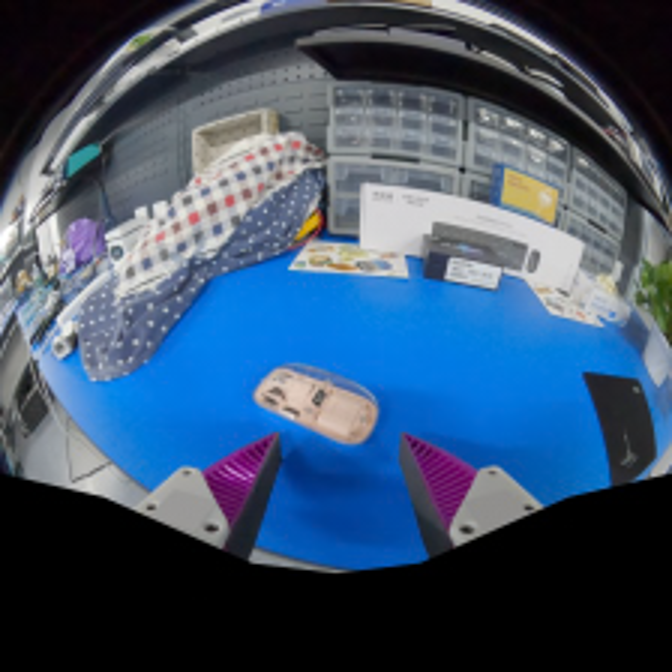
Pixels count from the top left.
(1) Check whether the distance from the camera to the spot at 376,226 is below 90cm.
(a) No
(b) Yes
Solution: (b)
(2) Check whether the distance from the camera to the spot at 148,238 is below 10cm.
(a) No
(b) Yes
Solution: (a)
(3) Check whether the distance from the camera to the spot at 415,544 is below 8cm.
(a) Yes
(b) No
Solution: (b)
(4) Check whether the distance from the camera to the spot at 184,232 is below 20cm.
(a) No
(b) Yes
Solution: (a)
